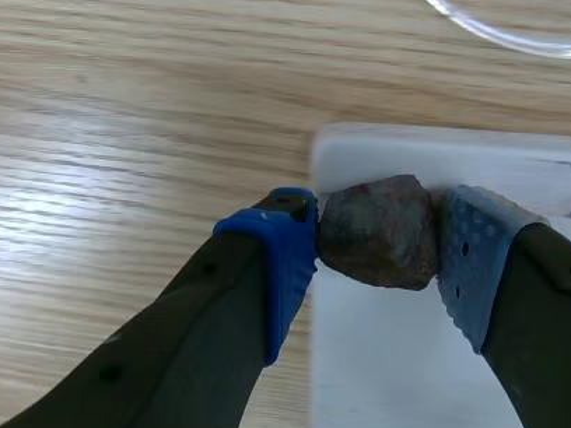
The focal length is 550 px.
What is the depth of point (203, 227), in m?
0.137
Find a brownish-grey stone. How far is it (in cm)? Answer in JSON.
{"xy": [382, 223], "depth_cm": 12.3}
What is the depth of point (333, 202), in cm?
12.6
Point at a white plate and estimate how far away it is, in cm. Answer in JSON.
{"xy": [437, 396], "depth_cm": 13.5}
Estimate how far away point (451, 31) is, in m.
0.109
